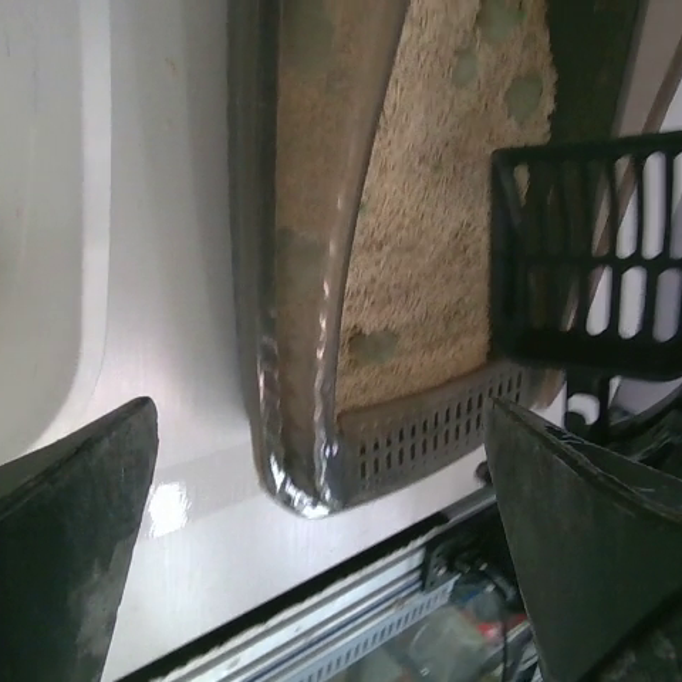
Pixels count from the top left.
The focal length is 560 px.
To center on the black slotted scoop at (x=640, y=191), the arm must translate right.
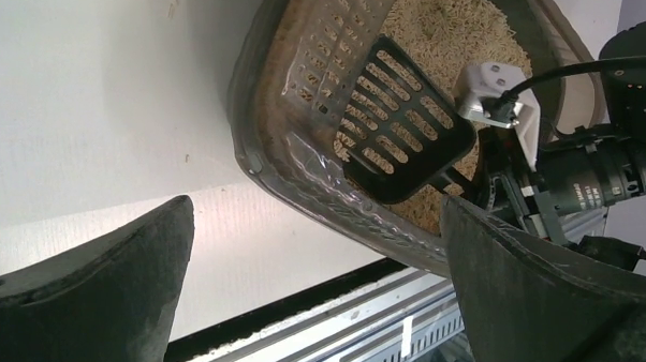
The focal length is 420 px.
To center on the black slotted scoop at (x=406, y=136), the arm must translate right.
